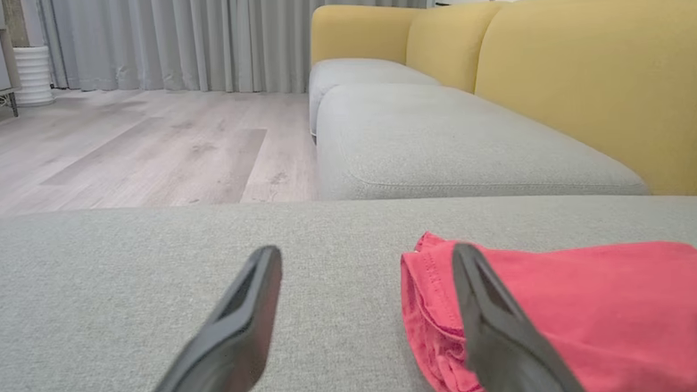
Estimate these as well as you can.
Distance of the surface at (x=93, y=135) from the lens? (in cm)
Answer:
223.5
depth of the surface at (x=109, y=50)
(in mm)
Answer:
3520
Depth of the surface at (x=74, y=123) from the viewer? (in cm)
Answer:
244.4
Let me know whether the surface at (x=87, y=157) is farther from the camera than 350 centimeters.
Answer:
nope
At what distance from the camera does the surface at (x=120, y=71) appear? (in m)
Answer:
3.575
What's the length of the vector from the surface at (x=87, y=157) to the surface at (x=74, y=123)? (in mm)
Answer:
756
